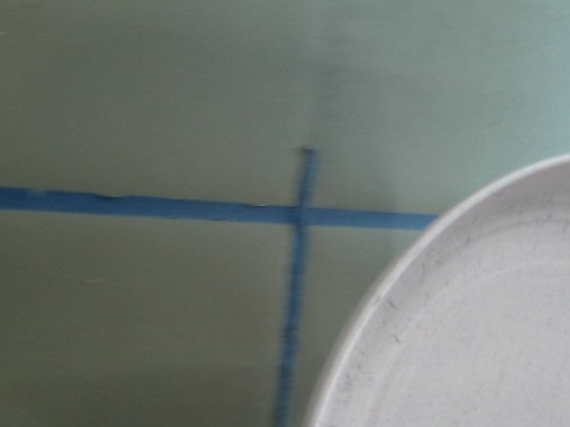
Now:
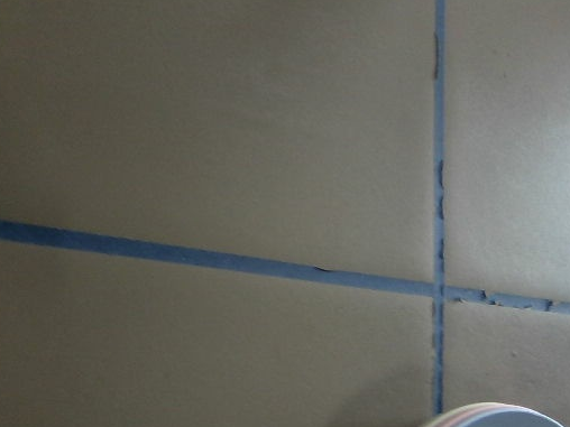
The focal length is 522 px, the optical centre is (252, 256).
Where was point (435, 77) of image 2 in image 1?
out of view
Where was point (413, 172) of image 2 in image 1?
out of view
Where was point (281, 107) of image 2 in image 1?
out of view
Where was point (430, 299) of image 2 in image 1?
out of view
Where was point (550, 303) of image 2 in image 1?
out of view
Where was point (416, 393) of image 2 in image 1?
out of view
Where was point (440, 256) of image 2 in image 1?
out of view
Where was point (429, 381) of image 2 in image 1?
out of view
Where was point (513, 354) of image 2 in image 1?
out of view
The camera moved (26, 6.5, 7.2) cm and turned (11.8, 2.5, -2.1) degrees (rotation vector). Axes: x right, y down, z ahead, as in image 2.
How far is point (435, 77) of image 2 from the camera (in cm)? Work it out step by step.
In image 1: out of view, so can't triangulate
Estimated depth ≈ 40.1 cm
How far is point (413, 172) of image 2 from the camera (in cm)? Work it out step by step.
In image 1: out of view, so can't triangulate
Estimated depth ≈ 38.2 cm
